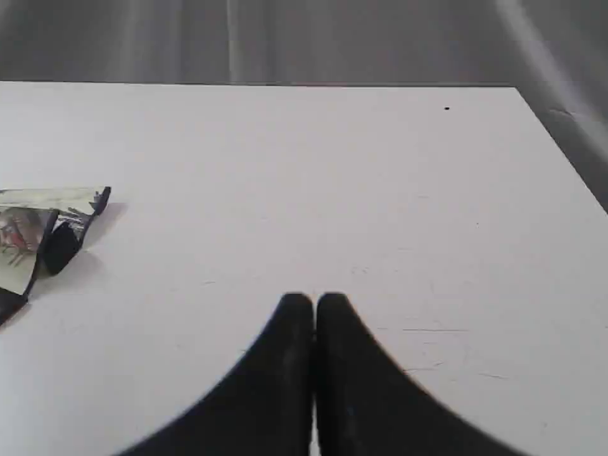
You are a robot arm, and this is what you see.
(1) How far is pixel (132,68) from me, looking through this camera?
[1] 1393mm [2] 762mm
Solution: 1
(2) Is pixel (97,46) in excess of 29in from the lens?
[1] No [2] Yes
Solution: 2
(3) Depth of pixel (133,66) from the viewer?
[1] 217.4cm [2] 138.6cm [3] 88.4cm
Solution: 2
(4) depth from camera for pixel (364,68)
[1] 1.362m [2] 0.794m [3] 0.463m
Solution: 1
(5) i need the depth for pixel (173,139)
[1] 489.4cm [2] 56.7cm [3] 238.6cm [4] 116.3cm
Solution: 2
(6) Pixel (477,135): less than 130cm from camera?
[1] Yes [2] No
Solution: 1
